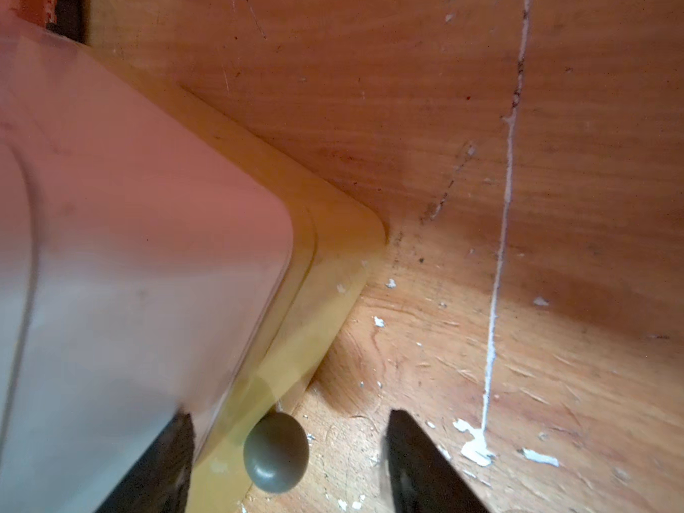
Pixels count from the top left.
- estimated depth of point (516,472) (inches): 5.5
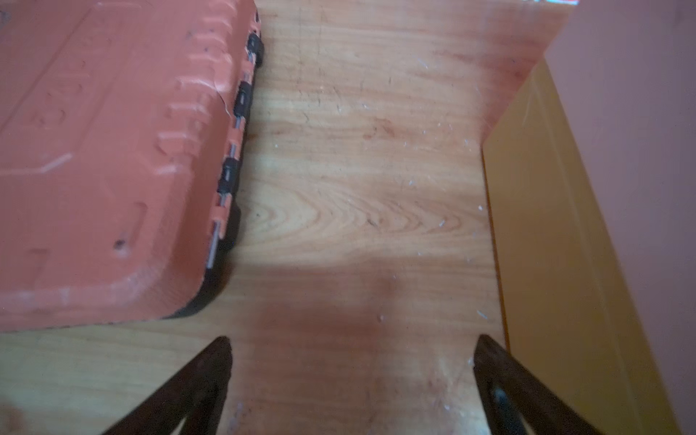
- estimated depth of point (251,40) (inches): 7.9
